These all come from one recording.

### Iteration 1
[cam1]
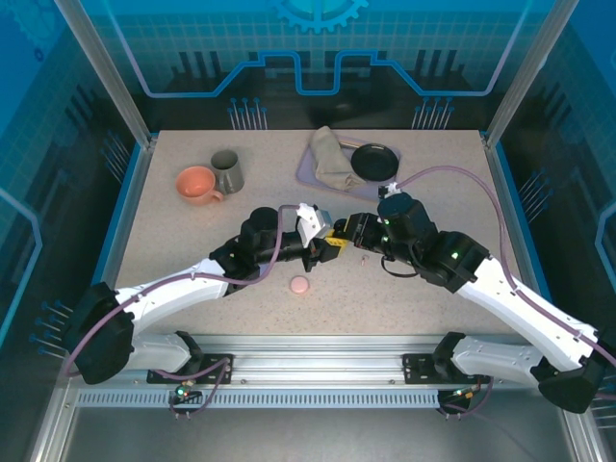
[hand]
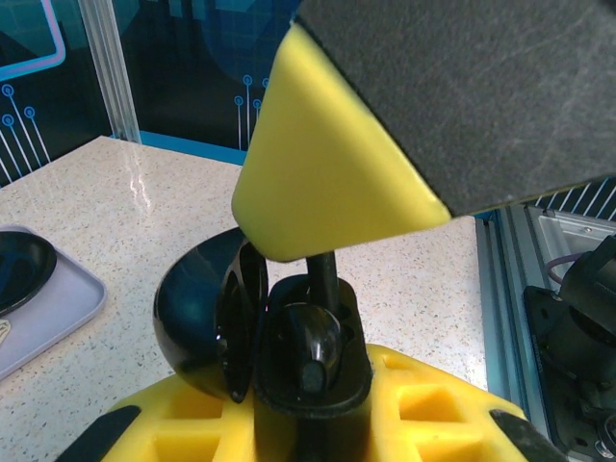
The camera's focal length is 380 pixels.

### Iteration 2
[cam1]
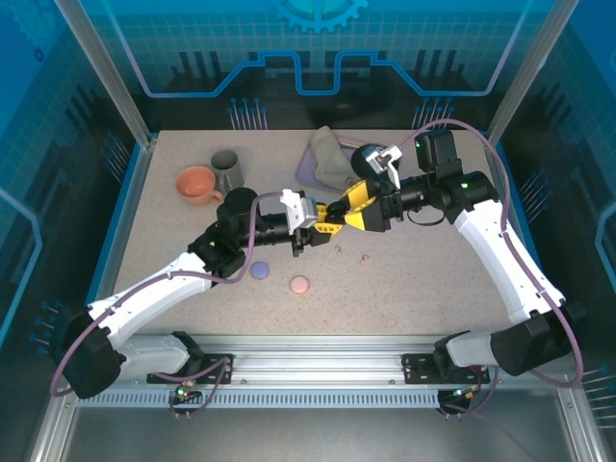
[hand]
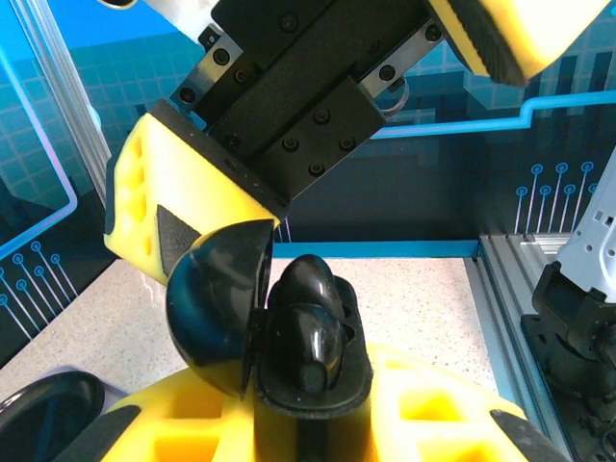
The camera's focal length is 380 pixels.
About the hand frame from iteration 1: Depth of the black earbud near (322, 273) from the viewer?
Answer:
7.5 cm
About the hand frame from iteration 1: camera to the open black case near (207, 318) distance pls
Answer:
5.5 cm
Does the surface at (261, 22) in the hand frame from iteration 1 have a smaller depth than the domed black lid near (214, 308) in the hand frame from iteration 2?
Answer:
nope
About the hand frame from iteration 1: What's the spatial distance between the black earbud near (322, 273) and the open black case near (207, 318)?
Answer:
2.7 cm
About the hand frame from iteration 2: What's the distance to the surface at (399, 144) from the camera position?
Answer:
63.5 cm
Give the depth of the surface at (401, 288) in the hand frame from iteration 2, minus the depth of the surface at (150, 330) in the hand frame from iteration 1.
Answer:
21.3 cm
